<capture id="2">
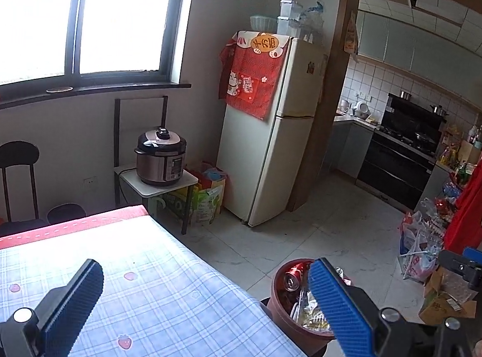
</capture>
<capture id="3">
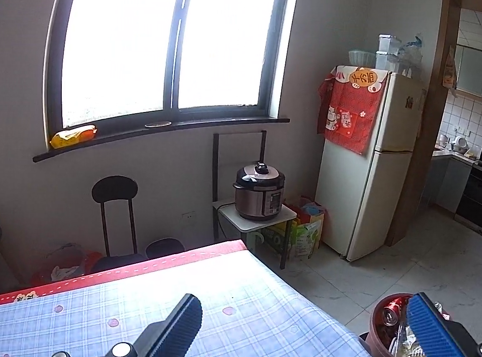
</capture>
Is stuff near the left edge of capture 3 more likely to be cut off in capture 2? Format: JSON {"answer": "yes"}
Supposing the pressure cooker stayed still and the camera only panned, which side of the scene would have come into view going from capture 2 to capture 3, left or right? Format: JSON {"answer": "left"}
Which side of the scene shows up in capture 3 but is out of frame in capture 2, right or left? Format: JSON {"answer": "left"}
